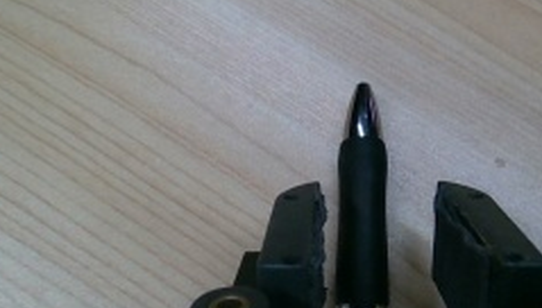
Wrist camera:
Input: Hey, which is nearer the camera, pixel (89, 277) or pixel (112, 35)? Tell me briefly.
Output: Pixel (89, 277) is nearer.
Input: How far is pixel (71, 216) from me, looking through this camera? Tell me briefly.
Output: 5 inches from the camera.
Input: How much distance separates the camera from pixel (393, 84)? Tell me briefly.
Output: Its depth is about 5 inches.
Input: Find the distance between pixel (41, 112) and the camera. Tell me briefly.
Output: The camera is 5 inches from pixel (41, 112).
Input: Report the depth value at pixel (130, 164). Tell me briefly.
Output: Depth: 5 inches.
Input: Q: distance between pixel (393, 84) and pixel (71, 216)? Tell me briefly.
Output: It comes to 3 inches.
